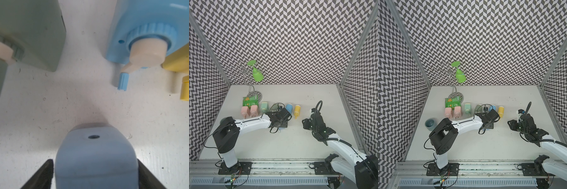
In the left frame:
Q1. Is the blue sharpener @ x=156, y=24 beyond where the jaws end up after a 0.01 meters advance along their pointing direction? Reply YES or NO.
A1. YES

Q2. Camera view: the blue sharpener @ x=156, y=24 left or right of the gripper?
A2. Pretty sure it's right.

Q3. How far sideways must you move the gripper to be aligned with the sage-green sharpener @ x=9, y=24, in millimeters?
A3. Roughly 45 millimeters to the left for the sage-green sharpener @ x=9, y=24.

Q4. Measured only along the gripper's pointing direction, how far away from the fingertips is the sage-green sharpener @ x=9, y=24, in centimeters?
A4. I'd say 1.0 centimeters.

